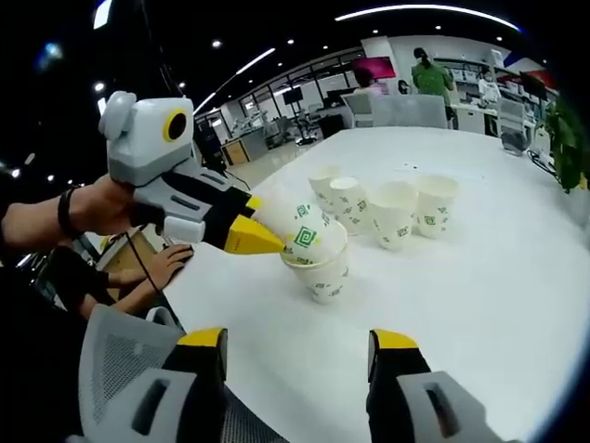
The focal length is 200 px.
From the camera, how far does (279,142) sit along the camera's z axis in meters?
4.765

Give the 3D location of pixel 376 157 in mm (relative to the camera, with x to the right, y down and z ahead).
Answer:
(269, -217, 585)

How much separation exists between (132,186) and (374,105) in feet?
3.950

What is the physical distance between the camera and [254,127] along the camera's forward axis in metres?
4.480

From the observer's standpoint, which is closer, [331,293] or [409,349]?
[409,349]

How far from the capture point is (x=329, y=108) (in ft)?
12.036

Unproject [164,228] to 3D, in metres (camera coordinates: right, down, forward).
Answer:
(-0.099, 0.003, 0.125)

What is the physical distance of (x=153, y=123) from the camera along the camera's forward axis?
0.101 metres

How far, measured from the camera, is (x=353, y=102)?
1.826 metres

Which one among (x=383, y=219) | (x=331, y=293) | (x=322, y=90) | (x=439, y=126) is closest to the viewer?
(x=331, y=293)

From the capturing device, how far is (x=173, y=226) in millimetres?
125

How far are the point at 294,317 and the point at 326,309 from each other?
0.044 meters

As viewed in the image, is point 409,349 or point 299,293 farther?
point 299,293

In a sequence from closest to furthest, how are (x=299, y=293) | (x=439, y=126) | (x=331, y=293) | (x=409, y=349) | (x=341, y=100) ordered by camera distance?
(x=409, y=349) → (x=331, y=293) → (x=299, y=293) → (x=439, y=126) → (x=341, y=100)

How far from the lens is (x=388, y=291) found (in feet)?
0.713

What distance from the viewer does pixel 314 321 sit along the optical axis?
21.9 centimetres

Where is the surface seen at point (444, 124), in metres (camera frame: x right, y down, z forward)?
(0.789, -0.536, 0.716)

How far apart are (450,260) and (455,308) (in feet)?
0.261

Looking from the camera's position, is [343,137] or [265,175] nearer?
[343,137]

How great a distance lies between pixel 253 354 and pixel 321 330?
0.093 m

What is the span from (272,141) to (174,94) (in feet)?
14.807

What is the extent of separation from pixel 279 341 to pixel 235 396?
0.096 metres

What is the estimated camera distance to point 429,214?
0.751 ft
